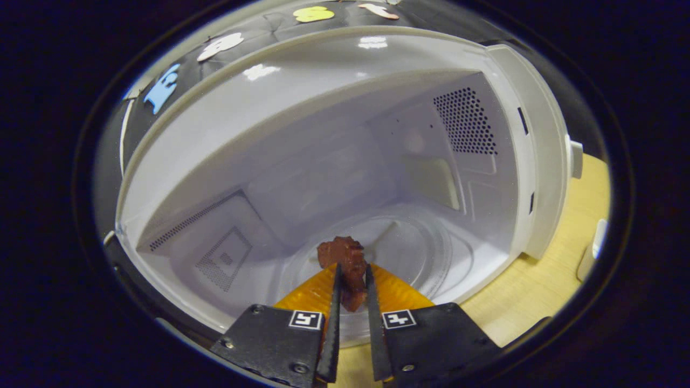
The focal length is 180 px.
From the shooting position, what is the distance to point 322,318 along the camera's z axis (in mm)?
61

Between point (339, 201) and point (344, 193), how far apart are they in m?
0.022

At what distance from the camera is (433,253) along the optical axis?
0.178 m

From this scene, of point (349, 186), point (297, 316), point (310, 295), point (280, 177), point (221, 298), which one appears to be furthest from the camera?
point (349, 186)

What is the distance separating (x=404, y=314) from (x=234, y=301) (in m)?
0.188

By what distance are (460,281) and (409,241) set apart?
0.099 m

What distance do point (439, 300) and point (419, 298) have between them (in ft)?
0.237

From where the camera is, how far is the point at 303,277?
0.760 ft

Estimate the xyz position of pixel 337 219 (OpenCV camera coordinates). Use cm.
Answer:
(-1.8, 4.9, 34.4)

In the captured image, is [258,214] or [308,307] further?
[258,214]

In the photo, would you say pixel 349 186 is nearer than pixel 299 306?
No

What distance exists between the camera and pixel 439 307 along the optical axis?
61 millimetres

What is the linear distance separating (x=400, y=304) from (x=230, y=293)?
188 millimetres

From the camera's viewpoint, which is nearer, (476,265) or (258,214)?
(476,265)

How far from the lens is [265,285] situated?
20.7cm

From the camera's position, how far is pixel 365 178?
1.099ft

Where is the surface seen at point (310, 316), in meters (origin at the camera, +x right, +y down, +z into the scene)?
(-0.017, 0.063, 0.062)

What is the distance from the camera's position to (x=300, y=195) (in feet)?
1.028

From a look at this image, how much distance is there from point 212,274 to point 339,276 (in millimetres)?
151

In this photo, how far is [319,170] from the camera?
12.12 inches

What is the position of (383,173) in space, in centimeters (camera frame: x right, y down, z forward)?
(7.5, -5.6, 33.8)

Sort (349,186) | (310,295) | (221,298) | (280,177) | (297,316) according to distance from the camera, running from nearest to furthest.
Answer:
1. (297,316)
2. (310,295)
3. (221,298)
4. (280,177)
5. (349,186)

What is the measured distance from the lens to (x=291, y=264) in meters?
0.276
